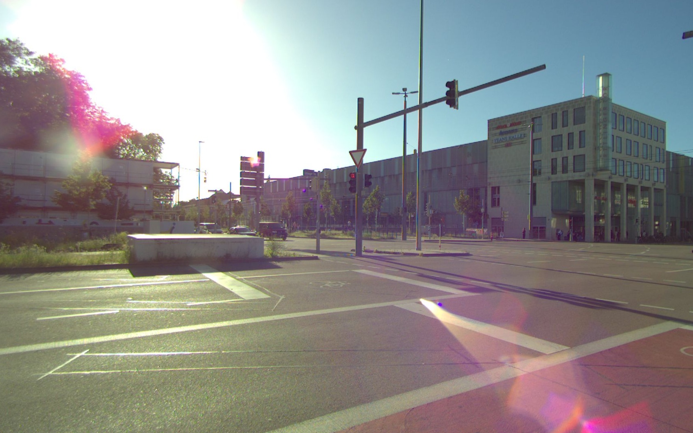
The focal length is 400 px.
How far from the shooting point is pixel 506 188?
234 feet

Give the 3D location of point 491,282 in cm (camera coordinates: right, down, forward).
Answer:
(343, 150, 954)

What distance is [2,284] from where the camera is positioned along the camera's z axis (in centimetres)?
783

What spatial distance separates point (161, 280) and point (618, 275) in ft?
39.2

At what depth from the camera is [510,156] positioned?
70759 millimetres

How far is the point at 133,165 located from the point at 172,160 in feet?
14.0

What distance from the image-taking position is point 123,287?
7.71 meters

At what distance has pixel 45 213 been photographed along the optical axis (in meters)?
40.1

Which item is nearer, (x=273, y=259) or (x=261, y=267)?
(x=261, y=267)

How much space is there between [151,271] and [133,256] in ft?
6.88

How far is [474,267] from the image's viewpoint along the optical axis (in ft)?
40.4

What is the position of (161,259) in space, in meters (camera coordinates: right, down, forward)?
(-5.41, 1.20, 11.63)

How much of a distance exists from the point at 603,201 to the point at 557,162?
9076mm

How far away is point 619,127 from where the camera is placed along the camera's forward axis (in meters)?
66.4

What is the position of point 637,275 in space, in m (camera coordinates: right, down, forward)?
(8.14, 1.59, 11.37)

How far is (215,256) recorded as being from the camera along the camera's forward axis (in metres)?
12.5

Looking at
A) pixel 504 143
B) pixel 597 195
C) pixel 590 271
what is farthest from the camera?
pixel 504 143

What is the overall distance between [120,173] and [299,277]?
139 ft

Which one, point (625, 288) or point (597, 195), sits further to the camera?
point (597, 195)

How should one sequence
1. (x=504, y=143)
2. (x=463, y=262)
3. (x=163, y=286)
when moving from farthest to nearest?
1. (x=504, y=143)
2. (x=463, y=262)
3. (x=163, y=286)

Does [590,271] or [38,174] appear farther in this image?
[38,174]

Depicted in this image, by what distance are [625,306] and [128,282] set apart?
9.56 meters

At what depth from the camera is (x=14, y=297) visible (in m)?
6.64
